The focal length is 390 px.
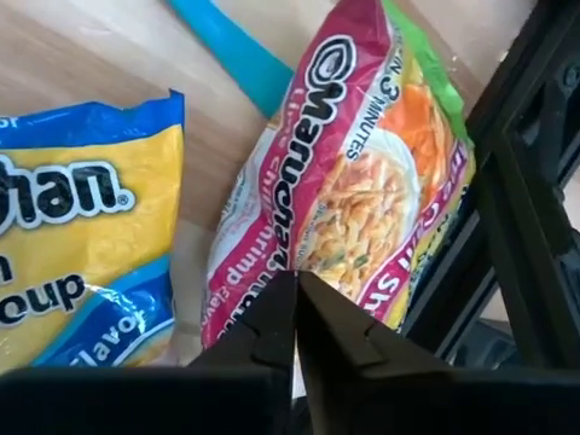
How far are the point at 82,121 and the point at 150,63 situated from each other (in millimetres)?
30

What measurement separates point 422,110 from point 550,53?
103 mm

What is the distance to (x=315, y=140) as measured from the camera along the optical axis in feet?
0.34

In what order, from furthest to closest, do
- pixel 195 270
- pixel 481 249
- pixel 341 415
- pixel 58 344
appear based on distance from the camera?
pixel 481 249, pixel 195 270, pixel 58 344, pixel 341 415

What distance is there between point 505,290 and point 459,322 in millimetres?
68

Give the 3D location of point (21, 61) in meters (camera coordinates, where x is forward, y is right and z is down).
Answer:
(0.096, -0.069, -0.041)

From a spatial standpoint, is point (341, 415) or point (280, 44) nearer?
point (341, 415)

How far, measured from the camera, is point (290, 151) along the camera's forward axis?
10.9cm

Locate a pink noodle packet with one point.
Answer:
(367, 192)

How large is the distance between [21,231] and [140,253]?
0.094ft

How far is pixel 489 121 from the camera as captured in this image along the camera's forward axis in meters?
0.19

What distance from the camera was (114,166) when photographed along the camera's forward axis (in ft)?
0.32

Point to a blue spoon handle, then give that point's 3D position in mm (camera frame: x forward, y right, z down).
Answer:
(233,54), at (123, -18, -51)

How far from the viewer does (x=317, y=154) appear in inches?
4.12

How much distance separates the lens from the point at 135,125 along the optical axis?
10.1cm

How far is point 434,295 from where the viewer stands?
20.8cm

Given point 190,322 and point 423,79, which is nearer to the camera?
point 423,79

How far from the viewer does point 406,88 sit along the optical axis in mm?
112

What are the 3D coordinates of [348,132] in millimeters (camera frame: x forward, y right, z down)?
(105, 15, -22)
